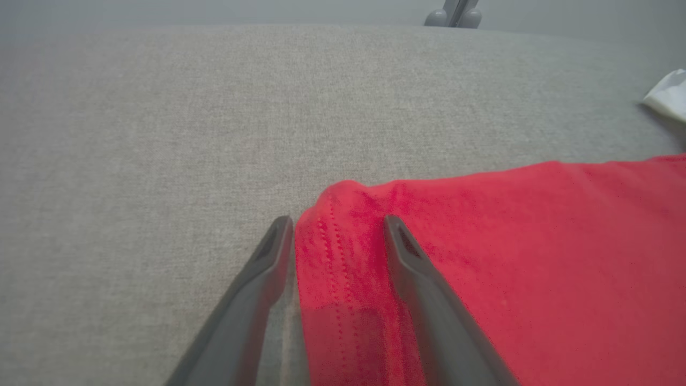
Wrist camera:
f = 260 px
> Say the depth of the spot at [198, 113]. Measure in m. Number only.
0.149
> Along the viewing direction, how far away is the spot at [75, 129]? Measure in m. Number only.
0.138
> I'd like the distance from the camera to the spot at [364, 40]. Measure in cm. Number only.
20.5
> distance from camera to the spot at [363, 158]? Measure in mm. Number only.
140
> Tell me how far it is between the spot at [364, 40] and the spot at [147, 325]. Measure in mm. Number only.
224
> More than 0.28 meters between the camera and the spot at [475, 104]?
no
